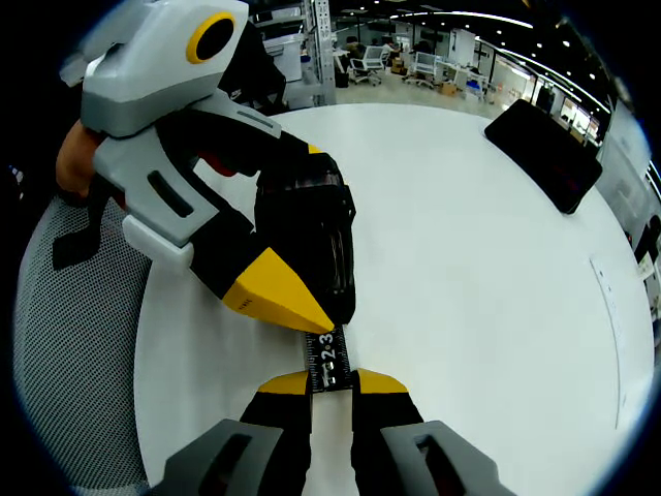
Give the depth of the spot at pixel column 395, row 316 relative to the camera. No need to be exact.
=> 15 centimeters, roughly.
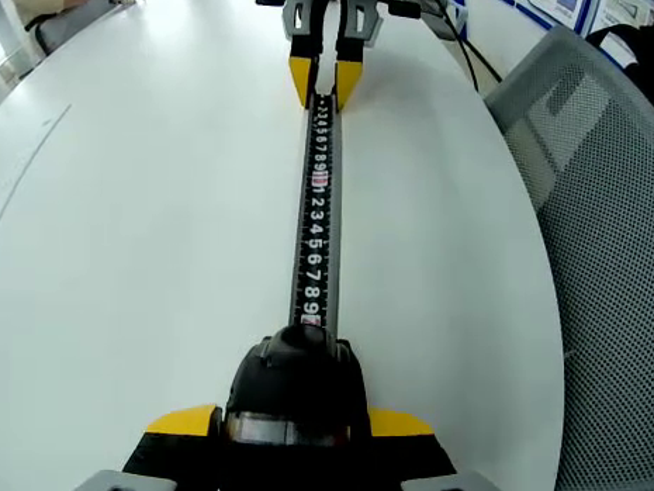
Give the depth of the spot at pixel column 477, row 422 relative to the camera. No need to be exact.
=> 15 centimeters, roughly.
